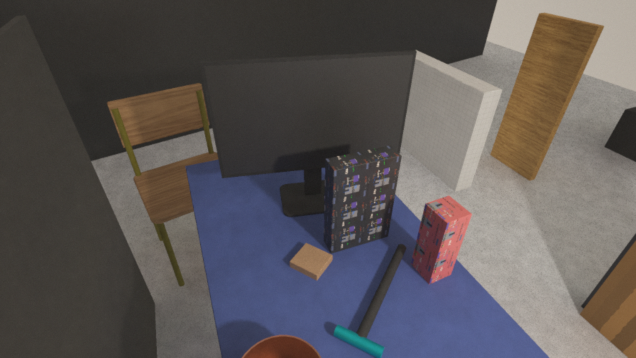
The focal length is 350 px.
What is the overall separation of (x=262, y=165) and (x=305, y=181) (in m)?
0.157

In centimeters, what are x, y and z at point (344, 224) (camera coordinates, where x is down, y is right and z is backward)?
(12.3, 7.2, -94.5)

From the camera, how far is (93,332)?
2.909 ft

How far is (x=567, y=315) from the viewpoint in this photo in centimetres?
165.5

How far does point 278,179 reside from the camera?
128.1cm

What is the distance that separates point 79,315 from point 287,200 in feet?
2.057

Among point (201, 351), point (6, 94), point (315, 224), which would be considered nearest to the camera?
point (6, 94)

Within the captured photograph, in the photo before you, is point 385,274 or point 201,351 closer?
point 385,274

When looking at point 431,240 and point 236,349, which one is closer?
point 236,349

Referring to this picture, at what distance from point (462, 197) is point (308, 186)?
156.3 centimetres

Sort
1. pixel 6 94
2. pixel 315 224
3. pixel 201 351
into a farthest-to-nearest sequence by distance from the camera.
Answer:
pixel 201 351
pixel 315 224
pixel 6 94

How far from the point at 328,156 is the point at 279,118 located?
8.08 inches

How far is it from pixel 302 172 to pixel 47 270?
0.800 meters

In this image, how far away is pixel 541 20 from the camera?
218.4 centimetres

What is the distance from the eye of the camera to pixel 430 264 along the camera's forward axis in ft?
2.891

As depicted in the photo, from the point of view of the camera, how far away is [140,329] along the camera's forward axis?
1325mm

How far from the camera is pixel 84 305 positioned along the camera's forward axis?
871 mm

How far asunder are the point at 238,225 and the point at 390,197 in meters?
0.471

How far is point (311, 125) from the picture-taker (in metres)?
1.026

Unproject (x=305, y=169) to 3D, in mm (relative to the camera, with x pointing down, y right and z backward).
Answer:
(-30, -40, -1115)

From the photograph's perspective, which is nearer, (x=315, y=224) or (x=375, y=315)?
(x=375, y=315)

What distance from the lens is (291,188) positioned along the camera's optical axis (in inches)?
48.06

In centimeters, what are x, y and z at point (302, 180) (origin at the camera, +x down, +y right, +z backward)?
(0.4, -5.8, -127.8)
